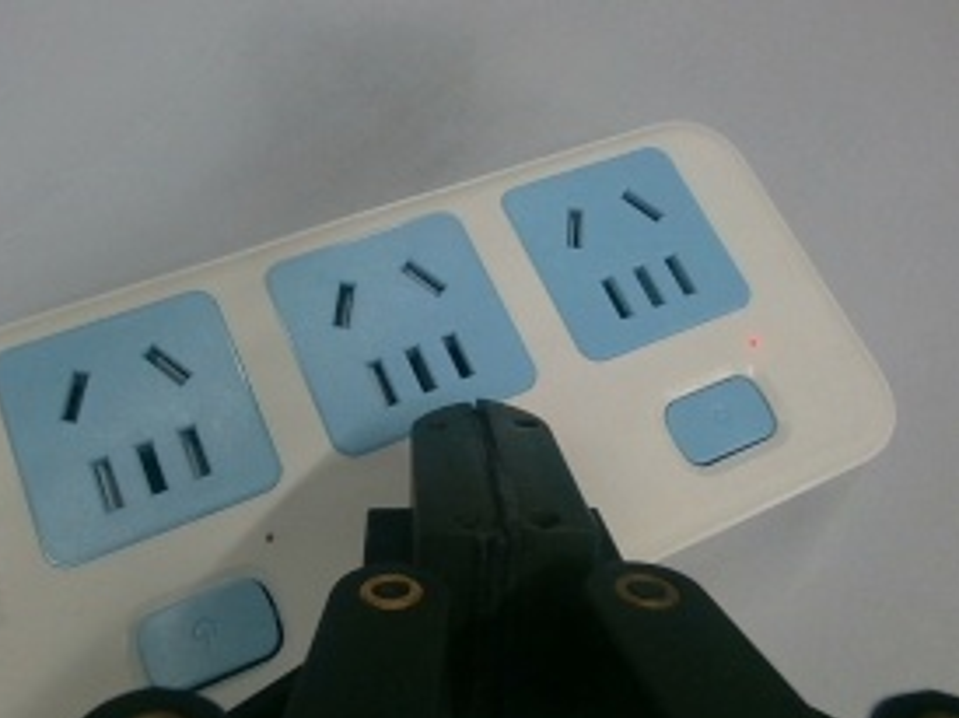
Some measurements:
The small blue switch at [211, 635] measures 1 centimeter across.
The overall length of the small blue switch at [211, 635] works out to 2 centimeters.
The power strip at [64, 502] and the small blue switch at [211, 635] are 3 centimeters apart.
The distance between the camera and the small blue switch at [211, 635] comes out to 10 centimeters.
